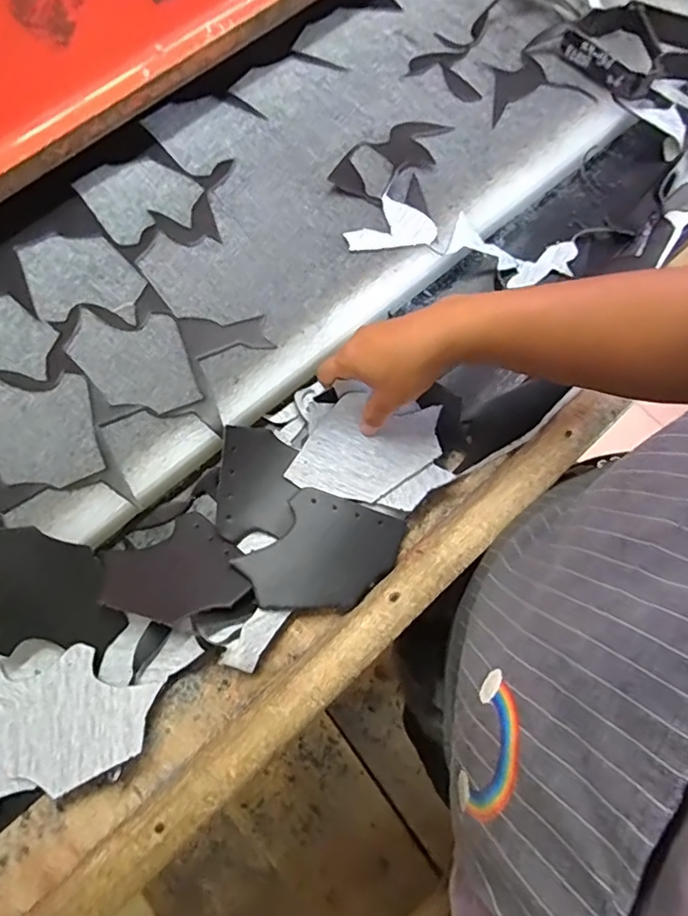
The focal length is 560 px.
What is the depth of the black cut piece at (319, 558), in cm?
47.7
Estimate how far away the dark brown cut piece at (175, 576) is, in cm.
48.1
